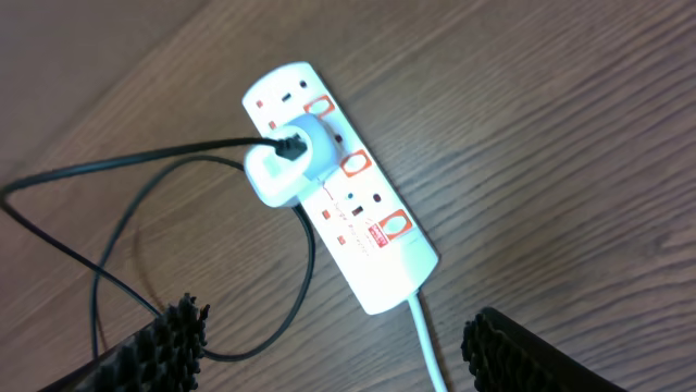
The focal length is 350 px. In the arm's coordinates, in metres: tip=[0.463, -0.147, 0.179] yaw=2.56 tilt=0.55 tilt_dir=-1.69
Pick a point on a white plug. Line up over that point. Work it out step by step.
White plug: at (284, 179)
Where the gripper would land: (406, 257)
Offset right in the image ≈ -0.082 m
Offset up in the image ≈ 0.055 m
Image right, in the arm's axes = (cos(yaw), sin(yaw)) = (cos(2.56), sin(2.56)) = (-0.836, 0.549)
Image up, in the arm's axes = (-sin(yaw), cos(yaw)) = (-0.549, -0.836)
Move = offset right · image right + offset up · image up = -0.082 · (-0.836, 0.549) + 0.055 · (-0.549, -0.836) = (0.038, -0.091) m
Target = tip + move = (0.463, -0.147) + (0.038, -0.091) = (0.501, -0.238) m
Distance to move = √(0.038² + (-0.091)²) = 0.099 m
Lined up already (within 0.02 m)? 0.099 ≥ 0.02, so no
